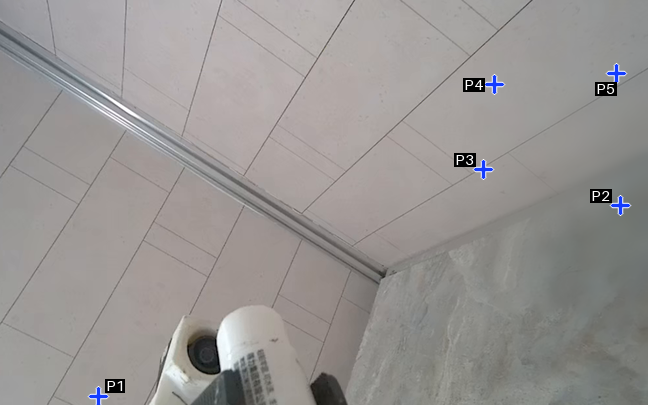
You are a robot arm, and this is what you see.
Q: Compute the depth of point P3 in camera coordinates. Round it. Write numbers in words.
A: Sixty-one centimetres.
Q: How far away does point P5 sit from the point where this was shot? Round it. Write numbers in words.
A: Forty-six centimetres.
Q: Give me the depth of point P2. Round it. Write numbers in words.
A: Forty-seven centimetres.
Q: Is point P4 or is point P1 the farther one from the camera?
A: Point P1.
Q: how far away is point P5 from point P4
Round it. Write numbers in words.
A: Eleven centimetres.
